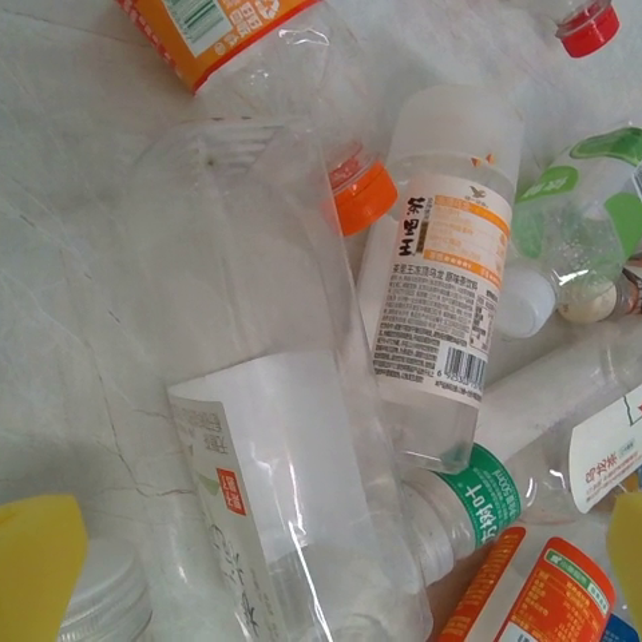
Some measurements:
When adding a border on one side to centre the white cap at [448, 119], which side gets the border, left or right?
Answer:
right
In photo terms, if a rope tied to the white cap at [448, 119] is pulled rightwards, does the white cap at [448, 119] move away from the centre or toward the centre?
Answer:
away from the centre
